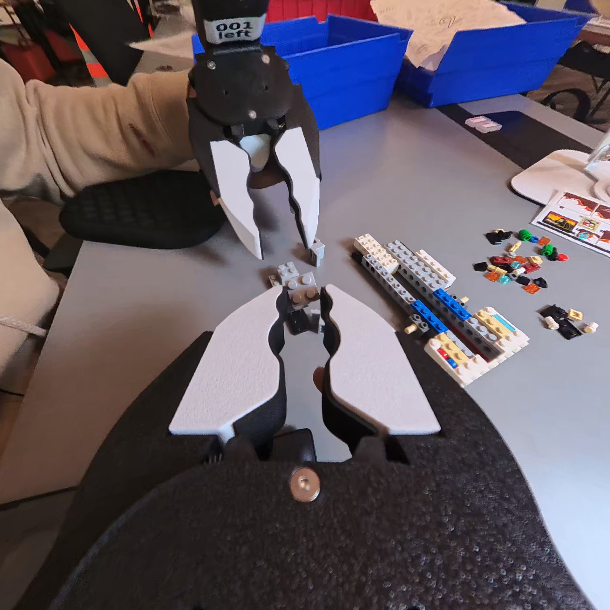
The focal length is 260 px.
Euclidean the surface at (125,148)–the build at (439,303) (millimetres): 363
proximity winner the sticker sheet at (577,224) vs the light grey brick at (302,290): light grey brick
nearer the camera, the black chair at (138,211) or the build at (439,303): build
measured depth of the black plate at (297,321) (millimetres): 212
